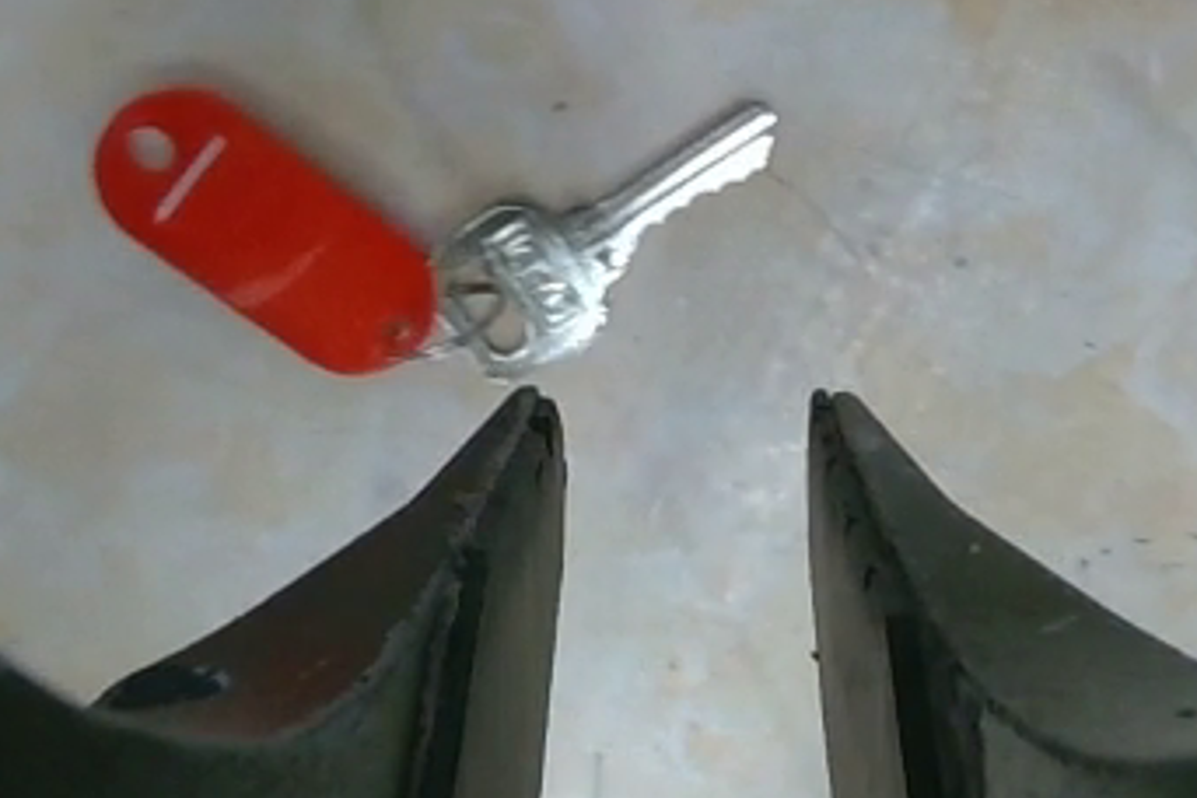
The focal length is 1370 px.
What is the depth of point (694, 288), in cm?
19.4
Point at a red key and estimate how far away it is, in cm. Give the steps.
Position in the image: (190, 173)
Edge pixels: (114, 121), (422, 341)
Span in pixels = √((422 - 114)² + (341 - 121)²) = 379 px
Physical span ≈ 4.8 cm
Depth = focal length × physical span / span in pixels = 1370 × 4.8 / 379 = 17.4 cm
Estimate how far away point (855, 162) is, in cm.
19.2
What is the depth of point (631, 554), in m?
0.206
